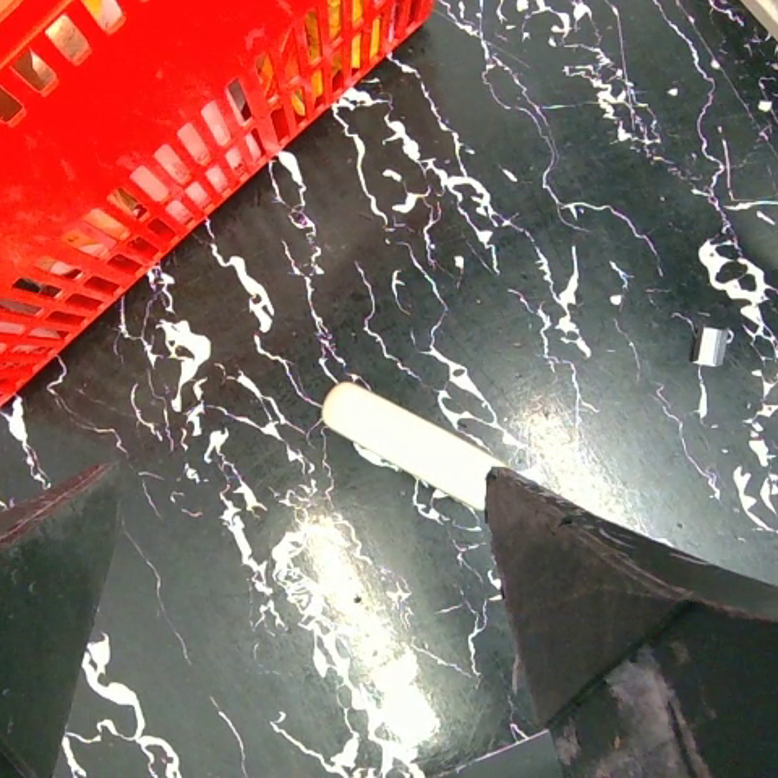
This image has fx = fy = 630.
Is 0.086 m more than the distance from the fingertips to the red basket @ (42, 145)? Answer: Nope
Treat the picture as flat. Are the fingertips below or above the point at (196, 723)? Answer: Above
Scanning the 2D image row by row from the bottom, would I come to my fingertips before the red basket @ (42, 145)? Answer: Yep
